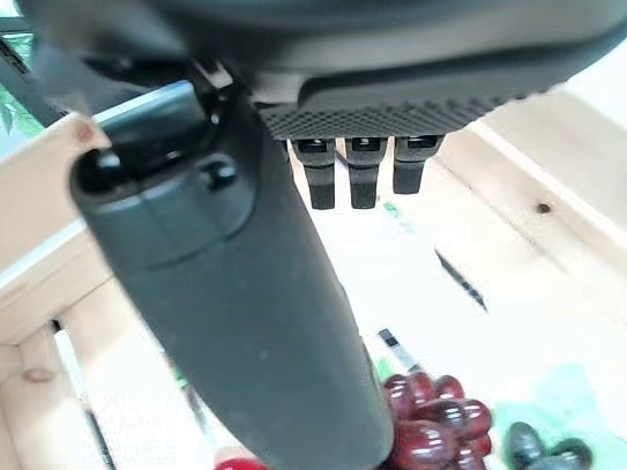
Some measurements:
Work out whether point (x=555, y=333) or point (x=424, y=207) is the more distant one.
Checking point (x=555, y=333) against point (x=424, y=207), the farther from the camera turns out to be point (x=424, y=207).
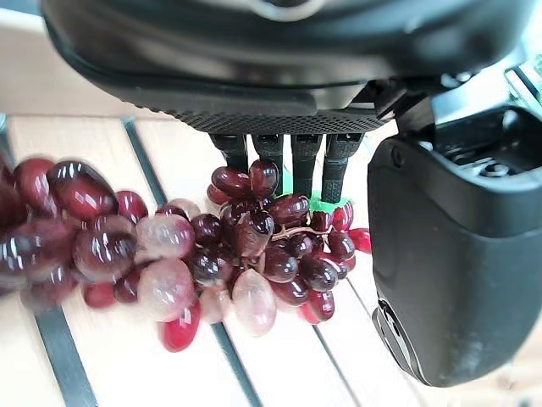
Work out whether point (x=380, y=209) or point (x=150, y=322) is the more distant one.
Checking point (x=380, y=209) against point (x=150, y=322), the farther from the camera turns out to be point (x=150, y=322).
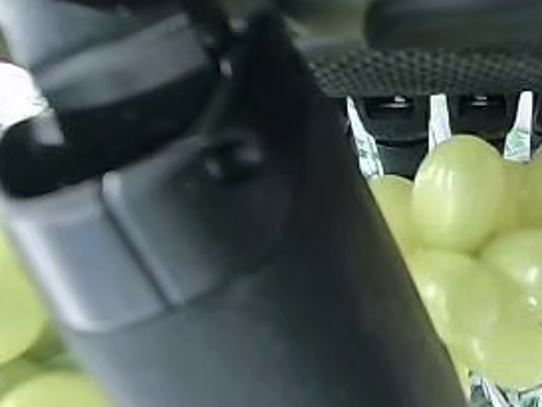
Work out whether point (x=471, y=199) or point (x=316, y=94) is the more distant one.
Checking point (x=471, y=199) against point (x=316, y=94), the farther from the camera turns out to be point (x=471, y=199).
